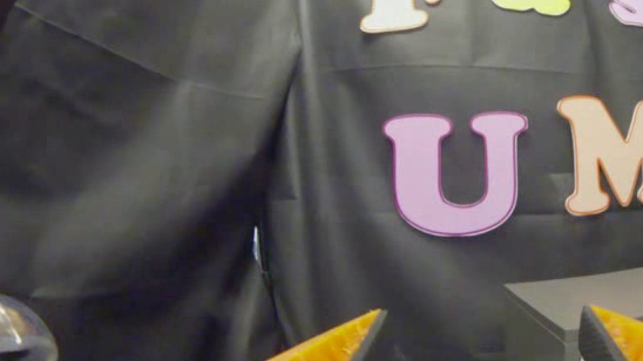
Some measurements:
How far is pixel <577, 60> from me, looking through this camera in mm? No need to be exact. Just the number.

720

Which is nearer to the camera, would you say: pixel <173, 20> or pixel <475, 201>?

pixel <173, 20>

Estimate the extra distance from the camera to pixel <276, 252> compared with pixel <642, 301>. Measure in mm. No need to be exact. Just the number.

525

How far away does pixel <222, 108> sit from the point where this was shot in mm? No need to be exact. Just the number.

714

What distance separates pixel <424, 99> from the camera in mm? No need to be exact. Just the number.

787

what's the real distance pixel <475, 201> to pixel <424, 99>
Measure in mm. No need to be exact. Just the number.

274

Between pixel <173, 20> and pixel <276, 252>, what's the distance in mm? No need to be exact. Just the number.

547

